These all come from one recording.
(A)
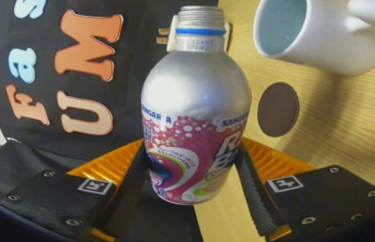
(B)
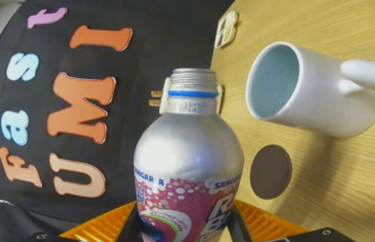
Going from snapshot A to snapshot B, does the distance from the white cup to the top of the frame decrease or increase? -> Increase.
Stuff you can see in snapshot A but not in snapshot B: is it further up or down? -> Down.
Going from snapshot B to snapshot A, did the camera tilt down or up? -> Down.
